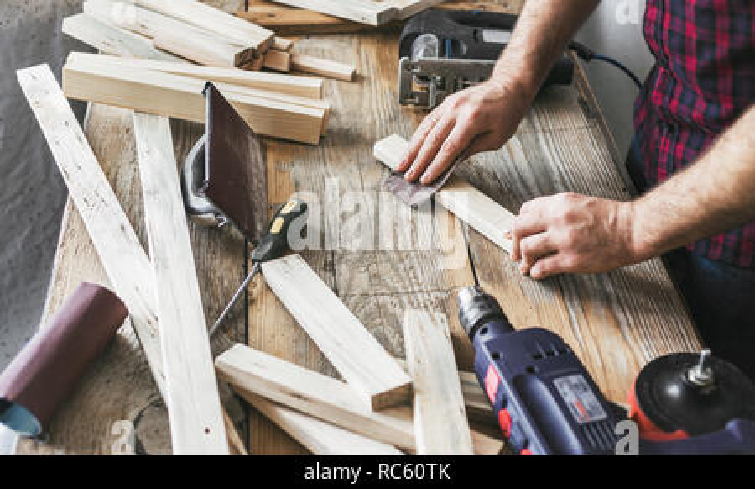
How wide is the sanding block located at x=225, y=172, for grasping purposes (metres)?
0.10

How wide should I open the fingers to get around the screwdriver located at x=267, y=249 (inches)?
1

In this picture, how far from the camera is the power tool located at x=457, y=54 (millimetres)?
1496

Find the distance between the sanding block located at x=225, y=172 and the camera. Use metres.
1.21

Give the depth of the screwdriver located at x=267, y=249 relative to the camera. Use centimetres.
121

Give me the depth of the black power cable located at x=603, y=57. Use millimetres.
1580

